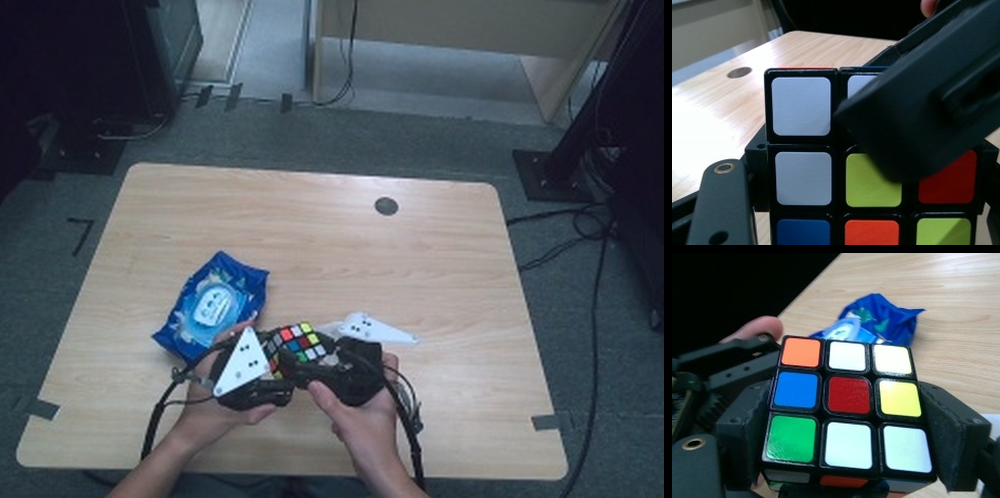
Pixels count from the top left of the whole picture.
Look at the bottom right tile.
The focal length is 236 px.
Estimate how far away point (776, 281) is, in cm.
93.2
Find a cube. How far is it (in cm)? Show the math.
Pixel: (848, 396)
Edges: (770, 413), (924, 415)
Size in pixels = √((924 − 770)² + (415 − 413)²) = 154 px
Actual size ≈ 5.3 cm
Depth = focal length × actual size / size in pixels = 236 × 5.3 / 154 = 8.1 cm
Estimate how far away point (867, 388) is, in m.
0.085
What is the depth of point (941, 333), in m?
0.269
